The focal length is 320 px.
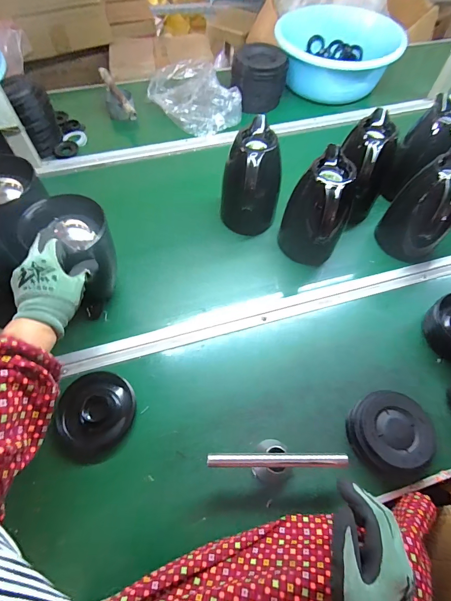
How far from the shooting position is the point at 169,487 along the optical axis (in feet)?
1.622

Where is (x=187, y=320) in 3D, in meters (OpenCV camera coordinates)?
(-0.077, 0.040, 0.645)

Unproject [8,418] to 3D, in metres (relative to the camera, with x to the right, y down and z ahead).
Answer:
(-0.232, 0.127, 0.343)

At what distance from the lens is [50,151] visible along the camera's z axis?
864mm

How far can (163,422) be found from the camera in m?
0.537

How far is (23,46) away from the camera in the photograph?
1.209 meters

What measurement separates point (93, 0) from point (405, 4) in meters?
1.796

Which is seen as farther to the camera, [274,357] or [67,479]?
[274,357]

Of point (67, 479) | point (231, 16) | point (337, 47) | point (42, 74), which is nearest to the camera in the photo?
point (67, 479)

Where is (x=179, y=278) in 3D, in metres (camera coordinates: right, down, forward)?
(-0.098, -0.047, 0.692)

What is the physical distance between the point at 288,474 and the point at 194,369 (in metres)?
0.230

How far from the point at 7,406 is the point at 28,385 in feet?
0.095

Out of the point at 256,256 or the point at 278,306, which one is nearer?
the point at 278,306

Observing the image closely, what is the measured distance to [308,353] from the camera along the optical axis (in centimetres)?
60.6

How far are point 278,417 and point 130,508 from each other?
0.875ft

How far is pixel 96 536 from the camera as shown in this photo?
1.505 feet

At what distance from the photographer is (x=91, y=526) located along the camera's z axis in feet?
1.523

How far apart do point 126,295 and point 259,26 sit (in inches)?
65.98

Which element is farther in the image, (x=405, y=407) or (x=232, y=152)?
(x=232, y=152)

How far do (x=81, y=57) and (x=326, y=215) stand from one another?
1.479 metres

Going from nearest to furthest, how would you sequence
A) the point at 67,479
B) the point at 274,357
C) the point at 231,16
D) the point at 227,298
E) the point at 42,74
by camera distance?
the point at 67,479, the point at 274,357, the point at 227,298, the point at 42,74, the point at 231,16

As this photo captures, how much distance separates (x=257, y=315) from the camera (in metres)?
0.650

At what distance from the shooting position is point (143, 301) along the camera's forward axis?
65.7 cm
